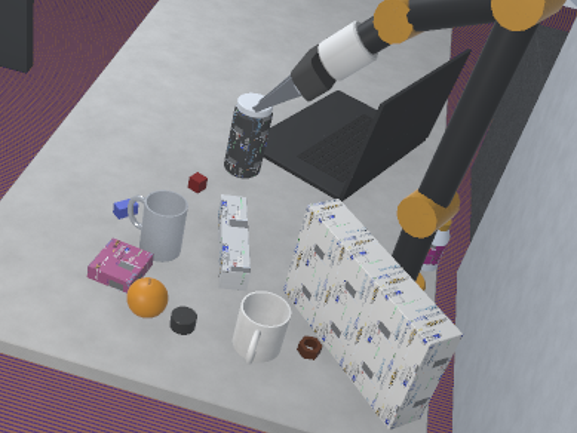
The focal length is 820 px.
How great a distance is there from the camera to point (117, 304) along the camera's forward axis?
124.0 centimetres

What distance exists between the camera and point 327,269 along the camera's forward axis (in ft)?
4.017

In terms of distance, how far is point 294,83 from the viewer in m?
1.313

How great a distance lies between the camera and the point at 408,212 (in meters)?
1.275

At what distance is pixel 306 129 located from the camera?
5.707ft

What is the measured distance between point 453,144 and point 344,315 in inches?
11.38

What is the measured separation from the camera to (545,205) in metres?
2.190

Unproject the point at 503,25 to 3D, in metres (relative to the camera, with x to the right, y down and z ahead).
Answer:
(0.270, -0.240, 1.076)

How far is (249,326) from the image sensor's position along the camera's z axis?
3.847 feet

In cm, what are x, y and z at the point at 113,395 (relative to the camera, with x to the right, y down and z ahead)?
(-49.4, 50.5, 225.8)

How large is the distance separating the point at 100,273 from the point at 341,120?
0.739m

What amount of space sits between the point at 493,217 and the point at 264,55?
1.103m

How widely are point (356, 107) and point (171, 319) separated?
0.823 meters

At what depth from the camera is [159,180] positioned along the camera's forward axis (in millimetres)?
1514

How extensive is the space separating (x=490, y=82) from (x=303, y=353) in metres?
0.467

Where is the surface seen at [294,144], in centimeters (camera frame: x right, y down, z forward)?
(1.1, -14.6, 168.4)

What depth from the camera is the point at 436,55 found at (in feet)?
7.171

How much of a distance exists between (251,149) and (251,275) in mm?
278
